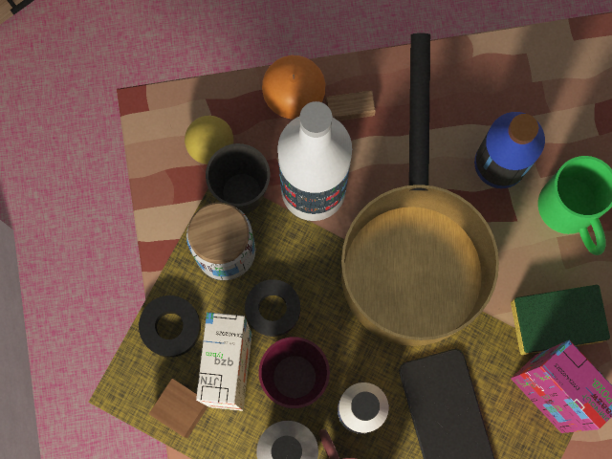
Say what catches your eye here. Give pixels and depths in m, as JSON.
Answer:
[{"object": "cube", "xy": [178, 408], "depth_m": 1.307}]

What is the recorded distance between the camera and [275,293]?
135.8cm

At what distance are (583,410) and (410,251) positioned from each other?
29.8 centimetres

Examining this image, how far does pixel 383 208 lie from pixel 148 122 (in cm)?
29.8

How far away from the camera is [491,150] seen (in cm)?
129.9

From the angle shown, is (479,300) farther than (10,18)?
No

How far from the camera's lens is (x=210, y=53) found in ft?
7.137

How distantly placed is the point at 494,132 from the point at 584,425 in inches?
12.76

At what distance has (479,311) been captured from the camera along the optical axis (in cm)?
127.8

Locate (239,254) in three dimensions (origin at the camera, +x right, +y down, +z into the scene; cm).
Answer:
(-7.1, 2.7, 127.4)

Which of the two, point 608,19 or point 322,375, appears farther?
point 608,19

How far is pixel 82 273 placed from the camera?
2.099 metres

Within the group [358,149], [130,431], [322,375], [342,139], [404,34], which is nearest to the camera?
[342,139]

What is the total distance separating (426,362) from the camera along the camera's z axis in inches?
53.32

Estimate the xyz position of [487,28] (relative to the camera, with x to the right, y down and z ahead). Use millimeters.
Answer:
(332, -368, 2185)

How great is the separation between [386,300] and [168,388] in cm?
26.8

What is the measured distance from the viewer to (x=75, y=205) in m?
2.122

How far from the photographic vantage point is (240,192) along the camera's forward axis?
1396 millimetres
